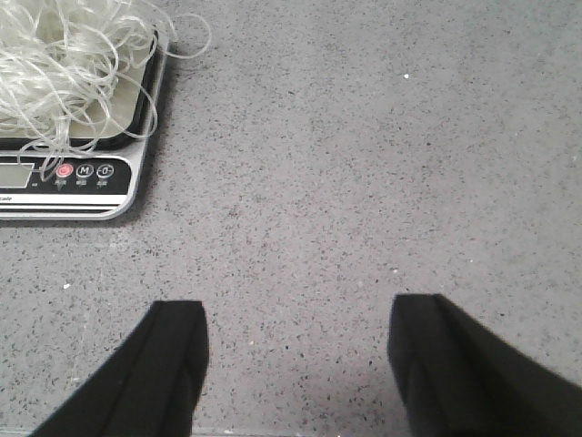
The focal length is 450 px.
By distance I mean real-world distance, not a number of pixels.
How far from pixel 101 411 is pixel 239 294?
22.9cm

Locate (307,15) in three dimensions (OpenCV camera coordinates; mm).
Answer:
(20, -196, 458)

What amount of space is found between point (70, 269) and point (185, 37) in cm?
25.0

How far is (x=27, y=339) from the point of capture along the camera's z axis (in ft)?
0.929

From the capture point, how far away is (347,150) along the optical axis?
1.197 ft

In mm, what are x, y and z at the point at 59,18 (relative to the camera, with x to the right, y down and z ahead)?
(-164, -136, 324)

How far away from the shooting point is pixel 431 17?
45.5 cm

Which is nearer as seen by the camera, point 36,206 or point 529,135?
point 36,206

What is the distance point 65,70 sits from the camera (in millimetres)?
311

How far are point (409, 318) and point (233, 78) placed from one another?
1.142 feet

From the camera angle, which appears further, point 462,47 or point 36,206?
point 462,47

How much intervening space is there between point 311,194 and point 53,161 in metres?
0.191

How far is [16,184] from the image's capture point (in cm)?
32.0

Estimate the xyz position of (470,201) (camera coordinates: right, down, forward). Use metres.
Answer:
(0.137, -0.005, 0.339)

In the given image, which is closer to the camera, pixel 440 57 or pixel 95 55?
pixel 95 55

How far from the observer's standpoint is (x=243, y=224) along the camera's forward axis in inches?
12.91

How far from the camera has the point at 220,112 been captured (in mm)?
386

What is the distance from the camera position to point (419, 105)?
1.283 feet

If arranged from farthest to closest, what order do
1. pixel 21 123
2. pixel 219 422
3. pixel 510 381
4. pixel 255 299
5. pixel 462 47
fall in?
pixel 462 47 → pixel 21 123 → pixel 255 299 → pixel 219 422 → pixel 510 381

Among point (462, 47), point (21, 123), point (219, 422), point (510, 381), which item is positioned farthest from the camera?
point (462, 47)

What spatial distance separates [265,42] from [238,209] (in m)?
0.191

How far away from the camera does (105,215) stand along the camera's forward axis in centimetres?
30.8

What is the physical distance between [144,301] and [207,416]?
0.276 ft
